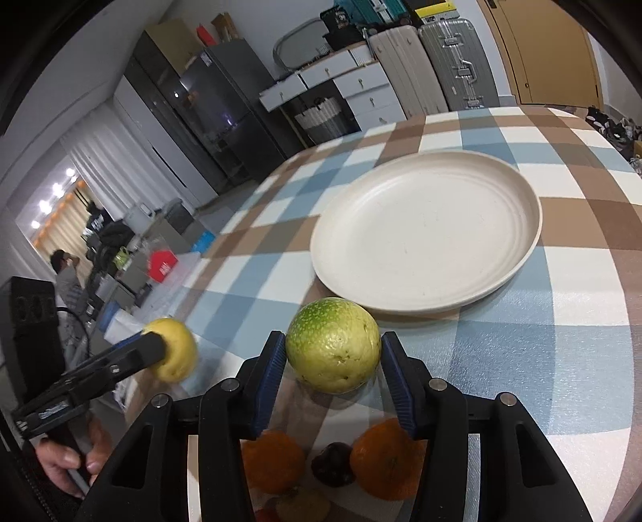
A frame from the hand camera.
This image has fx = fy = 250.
width of the green-yellow fruit at (334, 350) in scene: 4.3 cm
the empty white plate at (425, 231) vs the dark cherry-like fruit at (333, 468) nearer camera: The dark cherry-like fruit
which farther the yellow fruit at (175, 353) vs the green-yellow fruit at (334, 350): The yellow fruit
